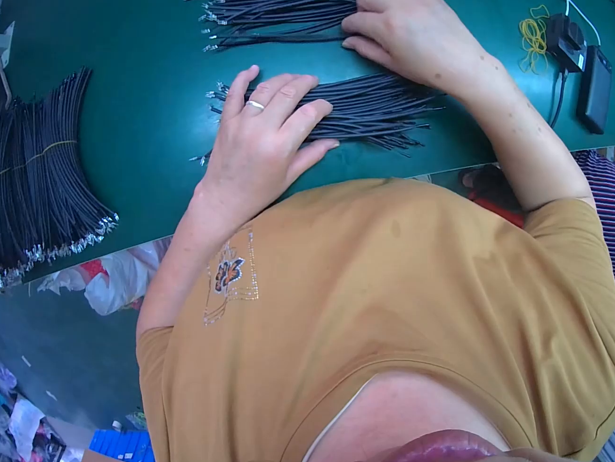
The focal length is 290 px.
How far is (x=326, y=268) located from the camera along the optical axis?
203 millimetres

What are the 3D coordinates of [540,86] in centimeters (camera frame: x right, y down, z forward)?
(32.6, -21.5, 27.5)

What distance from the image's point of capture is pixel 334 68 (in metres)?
0.277

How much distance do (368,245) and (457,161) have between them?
0.202 meters

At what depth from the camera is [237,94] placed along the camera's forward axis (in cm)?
24.4

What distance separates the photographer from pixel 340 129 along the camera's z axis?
0.276m

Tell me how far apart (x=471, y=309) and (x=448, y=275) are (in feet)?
0.094

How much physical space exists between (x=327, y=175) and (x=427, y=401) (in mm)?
241

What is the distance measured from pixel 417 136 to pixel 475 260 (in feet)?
0.545

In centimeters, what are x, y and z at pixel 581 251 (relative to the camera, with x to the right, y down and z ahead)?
(24.4, 1.9, 17.2)

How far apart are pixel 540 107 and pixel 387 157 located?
10.38 inches

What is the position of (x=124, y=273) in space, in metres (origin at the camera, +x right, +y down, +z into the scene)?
(-0.450, 0.099, 0.599)

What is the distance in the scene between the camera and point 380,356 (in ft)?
0.470

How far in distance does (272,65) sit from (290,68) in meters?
0.020

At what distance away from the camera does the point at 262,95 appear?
24.0 cm

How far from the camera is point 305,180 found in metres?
0.305

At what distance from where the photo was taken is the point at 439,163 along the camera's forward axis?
310 millimetres

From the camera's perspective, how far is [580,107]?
28.1 cm
